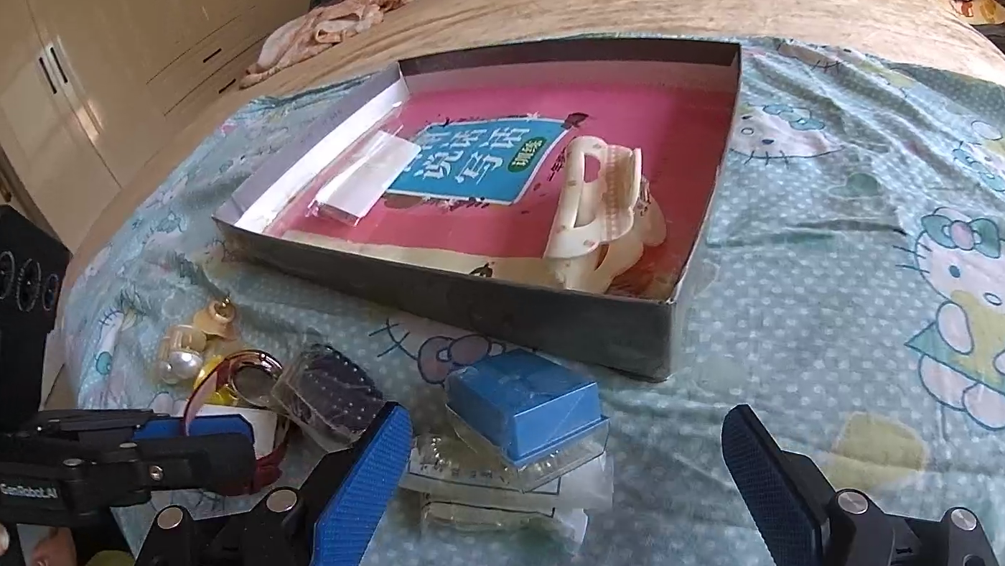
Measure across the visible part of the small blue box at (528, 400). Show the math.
Physical size ≈ 3.4 cm
Opposite edges: (472, 427), (581, 375)
Size in the image = √((581 − 472)² + (427 − 375)²) = 121 px
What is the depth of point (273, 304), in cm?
19.1
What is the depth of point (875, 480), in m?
0.10
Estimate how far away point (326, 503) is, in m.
0.07
